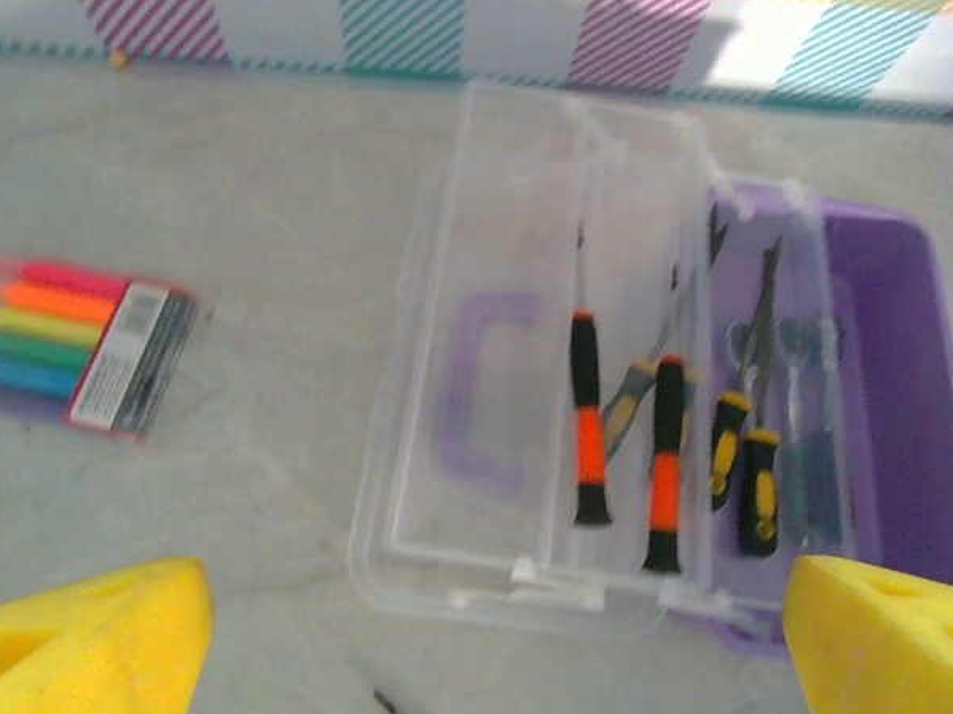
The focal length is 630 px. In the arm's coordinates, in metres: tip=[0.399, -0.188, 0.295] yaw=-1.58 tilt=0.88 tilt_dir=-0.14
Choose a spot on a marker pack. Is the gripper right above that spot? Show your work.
Marker pack: at (88, 346)
Where the gripper would land: (416, 623)
Offset right in the image ~ -0.192 m
Offset up in the image ~ 0.144 m
Image right, in the arm's axes = (cos(yaw), sin(yaw)) = (cos(-1.58), sin(-1.58)) = (-0.009, -1.000)
Image up, in the arm's axes = (-sin(yaw), cos(yaw)) = (1.000, -0.009)
Move = offset right * image right + offset up * image up = -0.192 * (-0.009, -1.000) + 0.144 * (1.000, -0.009) = (0.146, 0.191) m
New position = tip + move = (0.399, -0.188) + (0.146, 0.191) = (0.545, 0.003) m
Distance to move = sqrt(0.146**2 + 0.191**2) = 0.240 m
Lined up (within 0.02 m)? 0.240 >= 0.02, so no
